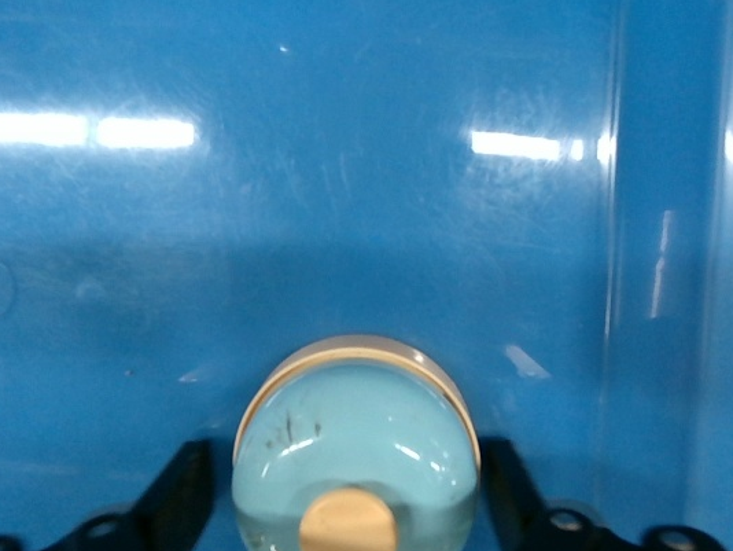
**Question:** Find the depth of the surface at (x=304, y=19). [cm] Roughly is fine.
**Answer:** 14

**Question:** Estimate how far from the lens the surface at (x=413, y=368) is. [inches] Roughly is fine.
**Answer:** 5

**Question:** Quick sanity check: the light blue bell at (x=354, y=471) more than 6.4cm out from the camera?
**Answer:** yes

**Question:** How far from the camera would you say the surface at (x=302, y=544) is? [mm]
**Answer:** 107

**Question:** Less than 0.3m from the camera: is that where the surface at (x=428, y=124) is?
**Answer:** yes

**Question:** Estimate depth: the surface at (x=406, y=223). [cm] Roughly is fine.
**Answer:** 14

